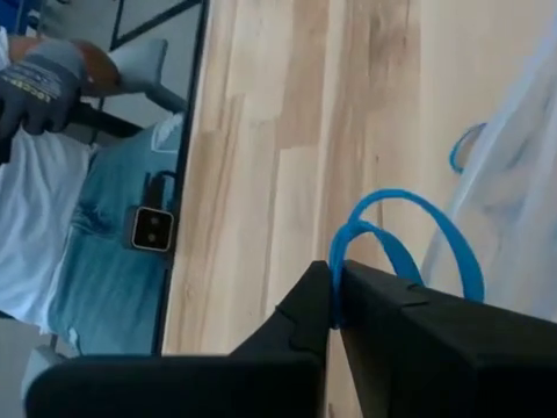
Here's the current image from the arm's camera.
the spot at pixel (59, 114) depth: 49.5 centimeters
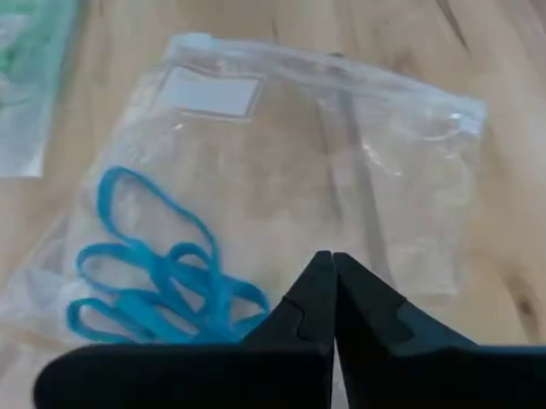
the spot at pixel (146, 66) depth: 20.4 centimeters
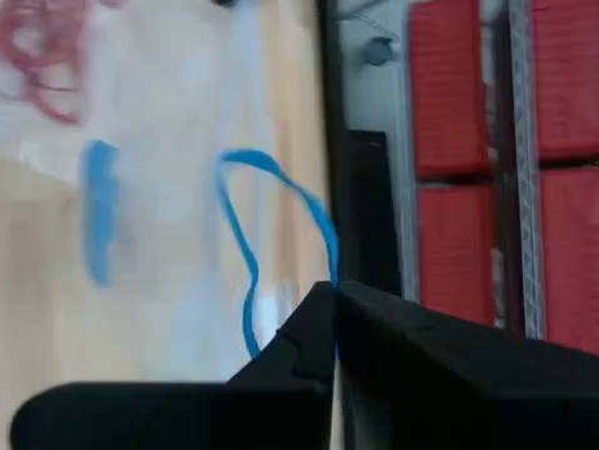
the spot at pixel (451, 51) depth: 122.6 centimeters
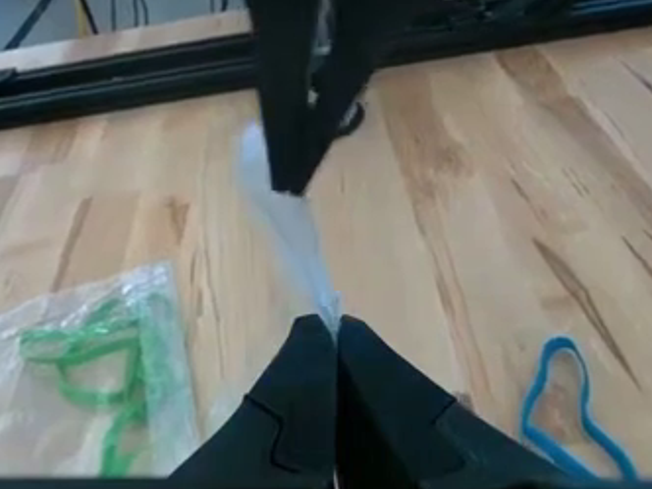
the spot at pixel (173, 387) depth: 30.5 centimeters
